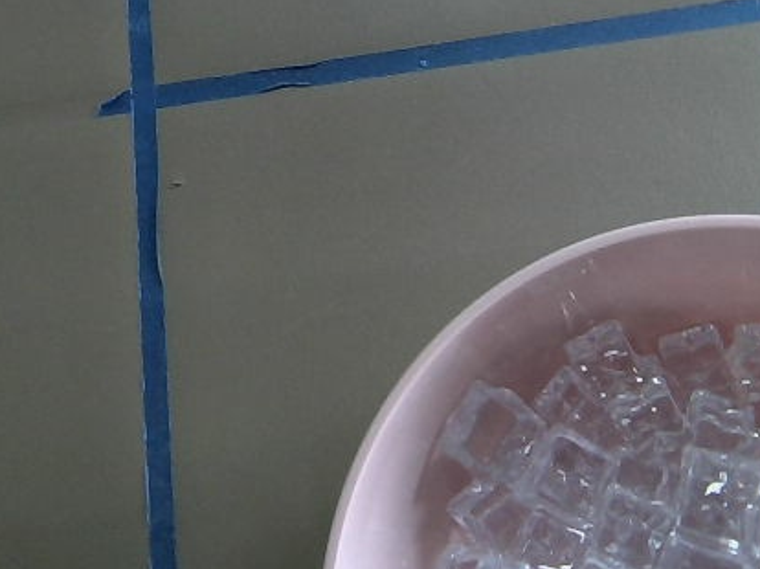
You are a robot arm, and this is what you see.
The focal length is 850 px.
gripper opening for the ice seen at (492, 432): 2.6 cm.
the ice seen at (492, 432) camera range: 26.5 cm.
